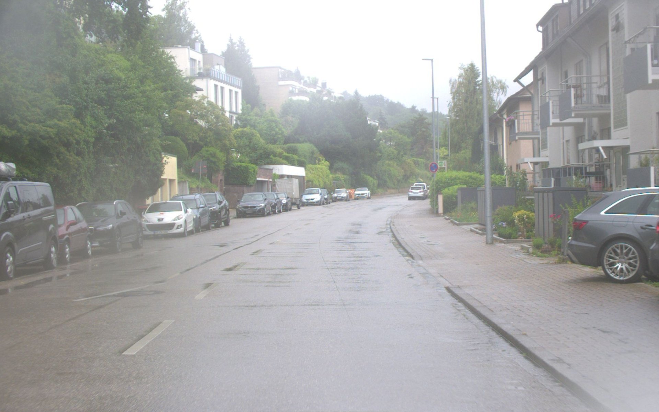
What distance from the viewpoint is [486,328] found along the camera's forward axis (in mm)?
14421

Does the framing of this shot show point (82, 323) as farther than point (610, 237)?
No

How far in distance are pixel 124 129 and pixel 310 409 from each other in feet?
133

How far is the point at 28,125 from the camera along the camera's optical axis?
33.3 meters

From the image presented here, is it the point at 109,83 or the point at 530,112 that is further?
the point at 530,112

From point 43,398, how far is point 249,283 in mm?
13079

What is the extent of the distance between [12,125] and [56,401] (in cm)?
2597

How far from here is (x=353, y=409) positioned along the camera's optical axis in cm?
881

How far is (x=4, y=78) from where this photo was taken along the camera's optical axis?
34.2 m

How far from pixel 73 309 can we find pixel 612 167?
27104mm

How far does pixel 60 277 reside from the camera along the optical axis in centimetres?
2565

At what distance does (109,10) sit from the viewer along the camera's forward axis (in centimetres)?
6907

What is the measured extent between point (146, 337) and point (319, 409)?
16.4 feet

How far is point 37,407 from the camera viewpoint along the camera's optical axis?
28.9 ft

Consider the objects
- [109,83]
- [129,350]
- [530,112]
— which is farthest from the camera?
[530,112]

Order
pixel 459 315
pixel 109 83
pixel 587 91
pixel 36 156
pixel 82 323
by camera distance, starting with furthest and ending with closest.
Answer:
pixel 109 83, pixel 587 91, pixel 36 156, pixel 459 315, pixel 82 323

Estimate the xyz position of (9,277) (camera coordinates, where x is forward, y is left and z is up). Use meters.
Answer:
(22.12, 5.97, -1.42)

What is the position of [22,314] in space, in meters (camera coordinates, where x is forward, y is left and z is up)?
(17.08, 4.42, -1.62)

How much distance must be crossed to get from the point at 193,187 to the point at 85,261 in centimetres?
4209

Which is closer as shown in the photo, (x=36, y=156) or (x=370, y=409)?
(x=370, y=409)

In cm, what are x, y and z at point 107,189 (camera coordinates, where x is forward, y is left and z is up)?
(4806, 900, 49)

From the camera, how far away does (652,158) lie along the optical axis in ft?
106

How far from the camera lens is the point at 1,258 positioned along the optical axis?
22.0 m
